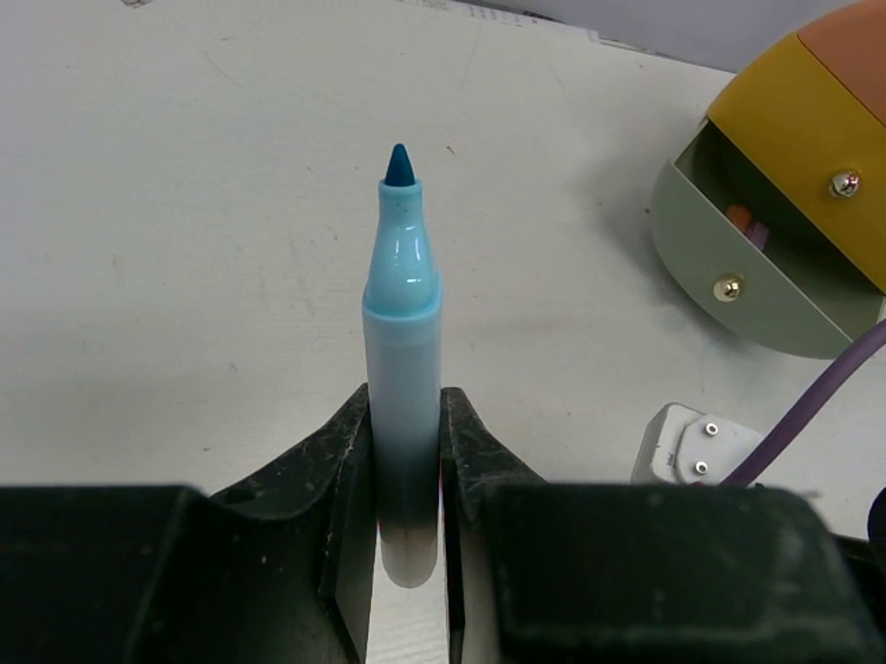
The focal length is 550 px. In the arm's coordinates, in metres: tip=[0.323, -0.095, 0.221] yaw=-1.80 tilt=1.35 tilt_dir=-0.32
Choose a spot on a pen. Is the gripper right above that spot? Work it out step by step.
Pen: pixel (404, 289)
Going straight down, the gripper lands at: (299, 503)
Gap right in the image ~ -0.021 m (measured parallel to the ground, though from here the point appears right of the landing spot)
Gap up in the image ~ 0.000 m
Image right, in the arm's axes = (cos(yaw), sin(yaw)) = (cos(-1.80), sin(-1.80)) = (-0.227, -0.974)
Image up, in the arm's axes = (-sin(yaw), cos(yaw)) = (0.974, -0.227)
Move = gap right * image right + gap up * image up = -0.021 * (-0.227, -0.974) + 0.000 * (0.974, -0.227) = (0.005, 0.020) m
New position = tip + move = (0.323, -0.095) + (0.005, 0.020) = (0.328, -0.075) m
Distance to move = sqrt(0.005**2 + 0.020**2) = 0.021 m
Lined up (within 0.02 m)? 0.021 >= 0.02, so no
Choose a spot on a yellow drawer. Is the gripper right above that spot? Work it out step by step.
Yellow drawer: pixel (785, 111)
Going straight down, the gripper lands at: (299, 503)
Gap right in the image ~ 0.310 m
Gap up in the image ~ 0.286 m
Image right, in the arm's axes = (cos(yaw), sin(yaw)) = (cos(-1.80), sin(-1.80)) = (-0.227, -0.974)
Image up, in the arm's axes = (-sin(yaw), cos(yaw)) = (0.974, -0.227)
Move = gap right * image right + gap up * image up = 0.310 * (-0.227, -0.974) + 0.286 * (0.974, -0.227) = (0.208, -0.367) m
New position = tip + move = (0.323, -0.095) + (0.208, -0.367) = (0.531, -0.462) m
Distance to move = sqrt(0.208**2 + (-0.367)**2) = 0.422 m
Lined up (within 0.02 m)? 0.422 >= 0.02, so no
